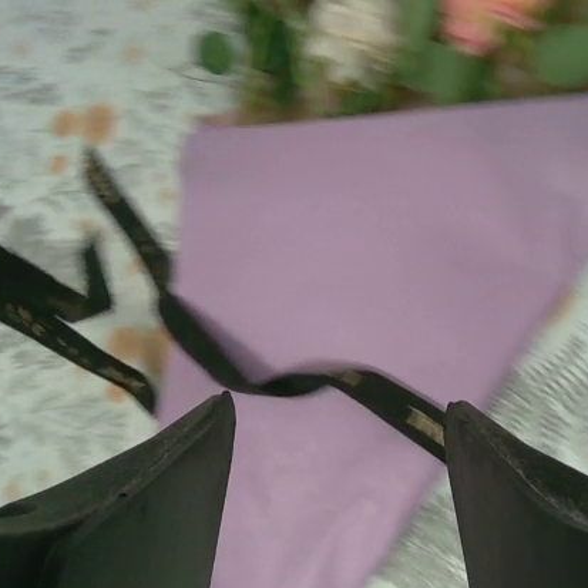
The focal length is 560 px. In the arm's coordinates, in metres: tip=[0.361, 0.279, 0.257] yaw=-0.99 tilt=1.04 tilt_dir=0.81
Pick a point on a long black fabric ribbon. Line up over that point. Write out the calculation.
Long black fabric ribbon: pixel (400, 406)
Spot straight below the gripper: (474, 413)
Error right in the picture ≈ -0.038 m
Error up in the picture ≈ 0.004 m
Picture right, in the arm's axes = (cos(yaw), sin(yaw)) = (cos(-0.99), sin(-0.99)) = (0.549, -0.836)
Picture up, in the arm's axes = (-sin(yaw), cos(yaw)) = (0.836, 0.549)
Move = error right × picture right + error up × picture up = -0.038 × (0.549, -0.836) + 0.004 × (0.836, 0.549) = (-0.018, 0.034) m
Target = tip + move = (0.361, 0.279) + (-0.018, 0.034) = (0.343, 0.313) m
Length of the move = √((-0.018)² + 0.034²) = 0.038 m
Already lined up (within 0.02 m)? 0.038 ≥ 0.02, so no
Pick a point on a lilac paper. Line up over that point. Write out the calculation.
Lilac paper: pixel (406, 245)
Spot straight below the gripper: (474, 413)
Error right in the picture ≈ -0.033 m
Error up in the picture ≈ 0.106 m
Picture right, in the arm's axes = (cos(yaw), sin(yaw)) = (cos(-0.99), sin(-0.99)) = (0.549, -0.836)
Picture up, in the arm's axes = (-sin(yaw), cos(yaw)) = (0.836, 0.549)
Move = error right × picture right + error up × picture up = -0.033 × (0.549, -0.836) + 0.106 × (0.836, 0.549) = (0.070, 0.086) m
Target = tip + move = (0.361, 0.279) + (0.070, 0.086) = (0.431, 0.365) m
Length of the move = √(0.070² + 0.086²) = 0.111 m
Already lined up (within 0.02 m)? 0.111 ≥ 0.02, so no
